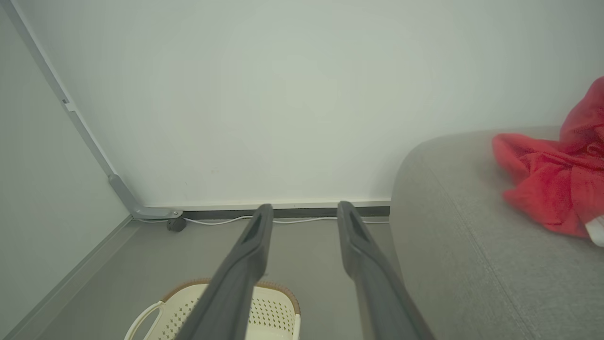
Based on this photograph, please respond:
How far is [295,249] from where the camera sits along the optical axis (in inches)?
29.28

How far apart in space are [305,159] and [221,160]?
11.13 inches

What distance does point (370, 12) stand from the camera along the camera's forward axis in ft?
1.614

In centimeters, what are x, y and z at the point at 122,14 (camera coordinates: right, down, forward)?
(-44.6, -43.6, 55.2)

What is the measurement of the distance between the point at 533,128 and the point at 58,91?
122.1cm

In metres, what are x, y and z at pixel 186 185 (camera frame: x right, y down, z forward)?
(-0.428, -0.014, 0.862)

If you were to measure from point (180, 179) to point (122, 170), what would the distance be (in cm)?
22.8

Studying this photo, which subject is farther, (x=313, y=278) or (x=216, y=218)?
(x=216, y=218)

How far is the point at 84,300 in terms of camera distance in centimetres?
68.6

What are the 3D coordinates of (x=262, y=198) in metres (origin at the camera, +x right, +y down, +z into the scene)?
(-0.143, 0.033, 0.851)

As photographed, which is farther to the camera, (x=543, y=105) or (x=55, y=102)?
(x=55, y=102)

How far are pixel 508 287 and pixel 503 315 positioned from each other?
26 mm

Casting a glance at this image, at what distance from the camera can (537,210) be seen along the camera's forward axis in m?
0.231

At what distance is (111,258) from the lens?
0.828 meters

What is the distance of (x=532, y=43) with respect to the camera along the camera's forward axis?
0.471 metres

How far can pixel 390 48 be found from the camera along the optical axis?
0.527 meters

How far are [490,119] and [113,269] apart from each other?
4.074 ft

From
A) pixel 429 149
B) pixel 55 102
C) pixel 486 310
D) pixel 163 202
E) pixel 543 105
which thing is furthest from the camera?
pixel 163 202

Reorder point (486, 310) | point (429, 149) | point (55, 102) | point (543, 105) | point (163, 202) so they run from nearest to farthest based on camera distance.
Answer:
point (486, 310)
point (429, 149)
point (543, 105)
point (55, 102)
point (163, 202)

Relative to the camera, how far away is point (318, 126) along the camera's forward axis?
26.09 inches

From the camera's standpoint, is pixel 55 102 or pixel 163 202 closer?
pixel 55 102

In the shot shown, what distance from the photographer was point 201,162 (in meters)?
0.789

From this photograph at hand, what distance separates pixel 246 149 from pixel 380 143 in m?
0.407
